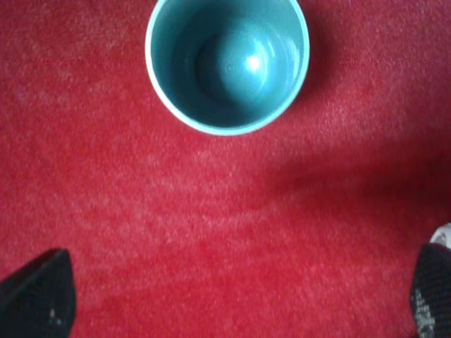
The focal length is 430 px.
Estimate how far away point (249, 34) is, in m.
0.285
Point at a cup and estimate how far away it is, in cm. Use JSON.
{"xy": [227, 60], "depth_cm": 28.9}
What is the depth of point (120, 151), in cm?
30.7
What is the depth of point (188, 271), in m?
0.320
